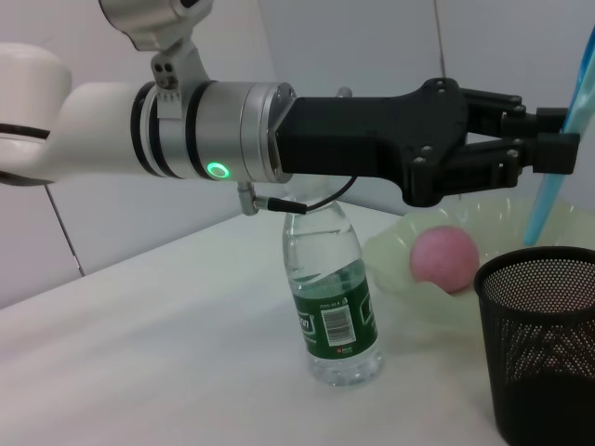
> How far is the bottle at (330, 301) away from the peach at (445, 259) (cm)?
15.1 cm
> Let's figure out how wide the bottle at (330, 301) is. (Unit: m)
0.056 m
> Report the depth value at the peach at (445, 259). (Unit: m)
0.515 m
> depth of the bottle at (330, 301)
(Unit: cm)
41.5 cm
